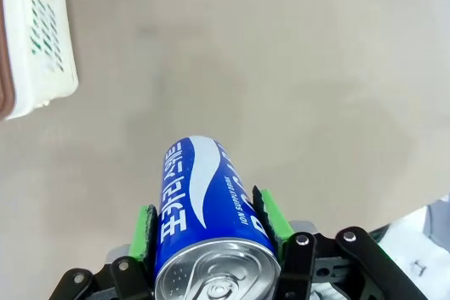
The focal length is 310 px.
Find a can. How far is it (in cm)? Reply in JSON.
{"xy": [217, 266], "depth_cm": 10.1}
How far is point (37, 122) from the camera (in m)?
0.39
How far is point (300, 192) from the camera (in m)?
0.45
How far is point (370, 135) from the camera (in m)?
0.45
